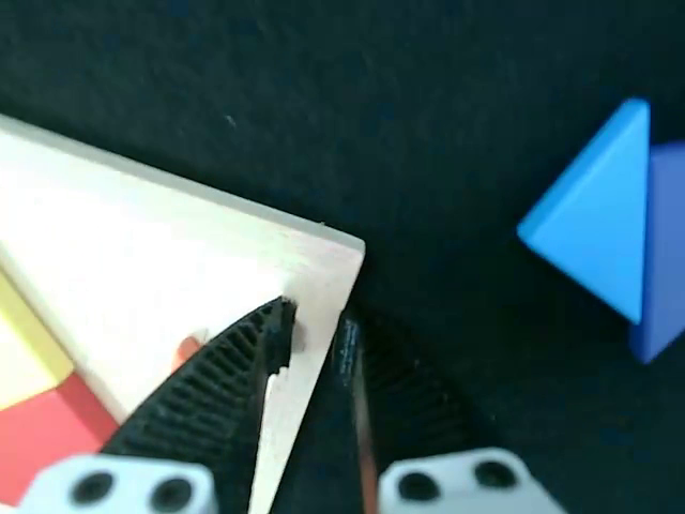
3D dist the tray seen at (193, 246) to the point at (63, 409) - 5.8 cm.
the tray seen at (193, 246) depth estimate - 11.6 cm.
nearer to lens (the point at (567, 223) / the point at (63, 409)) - The point at (567, 223).
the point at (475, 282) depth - 11.8 cm.
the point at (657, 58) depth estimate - 9.9 cm.
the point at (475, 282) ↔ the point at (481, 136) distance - 3.5 cm.
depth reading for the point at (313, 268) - 11.4 cm.
